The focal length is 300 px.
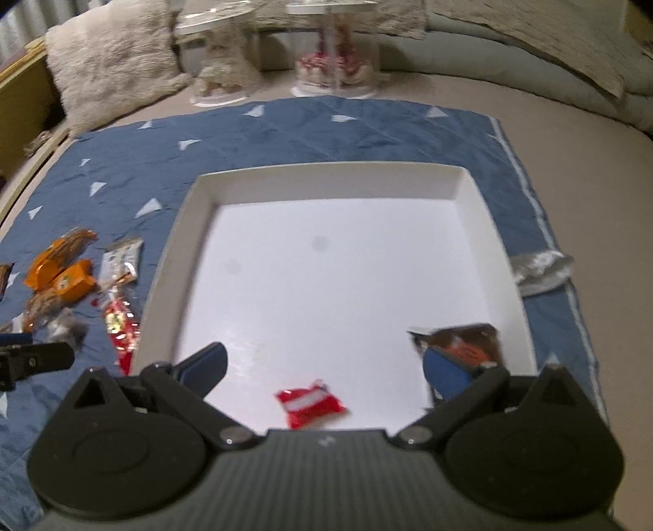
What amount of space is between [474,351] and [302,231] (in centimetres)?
21.7

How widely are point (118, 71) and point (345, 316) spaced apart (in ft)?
2.61

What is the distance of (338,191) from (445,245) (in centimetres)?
14.0

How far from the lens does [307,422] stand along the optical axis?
8.78 inches

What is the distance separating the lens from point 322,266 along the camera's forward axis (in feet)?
1.02

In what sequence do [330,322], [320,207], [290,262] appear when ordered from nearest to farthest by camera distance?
[330,322]
[290,262]
[320,207]

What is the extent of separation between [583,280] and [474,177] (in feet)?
0.69

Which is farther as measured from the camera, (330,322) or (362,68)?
(362,68)

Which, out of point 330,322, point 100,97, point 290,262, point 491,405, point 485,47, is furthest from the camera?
point 485,47

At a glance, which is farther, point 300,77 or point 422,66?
point 422,66

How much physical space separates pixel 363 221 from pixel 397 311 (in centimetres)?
11.7

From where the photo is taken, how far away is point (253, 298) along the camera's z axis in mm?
294

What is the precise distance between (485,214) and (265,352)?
255 millimetres

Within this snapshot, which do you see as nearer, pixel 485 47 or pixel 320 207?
pixel 320 207

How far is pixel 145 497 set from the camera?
1.34 inches

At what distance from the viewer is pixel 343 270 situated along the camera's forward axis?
307mm

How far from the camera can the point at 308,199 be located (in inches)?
14.32

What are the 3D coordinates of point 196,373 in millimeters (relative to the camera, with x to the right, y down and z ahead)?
(-47, 34, 100)

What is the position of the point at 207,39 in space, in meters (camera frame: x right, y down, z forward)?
(-0.272, -0.544, 0.492)

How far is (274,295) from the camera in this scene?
0.29 m

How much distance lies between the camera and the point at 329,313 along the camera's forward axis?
28.1 centimetres

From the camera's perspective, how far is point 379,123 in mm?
451

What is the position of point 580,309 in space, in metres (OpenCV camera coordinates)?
(0.301, 0.037, 0.267)
